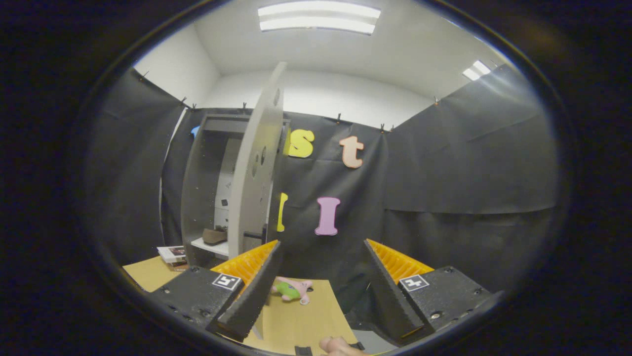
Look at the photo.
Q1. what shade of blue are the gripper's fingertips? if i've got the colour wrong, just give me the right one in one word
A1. orange

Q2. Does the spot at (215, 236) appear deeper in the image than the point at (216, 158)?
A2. No.

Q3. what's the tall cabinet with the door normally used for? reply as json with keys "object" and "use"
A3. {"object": "cabinet", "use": "storing things"}

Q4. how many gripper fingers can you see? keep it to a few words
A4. two gripper fingers

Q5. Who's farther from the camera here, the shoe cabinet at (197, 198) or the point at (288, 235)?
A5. point at (288, 235)

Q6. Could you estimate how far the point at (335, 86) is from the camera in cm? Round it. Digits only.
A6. 130

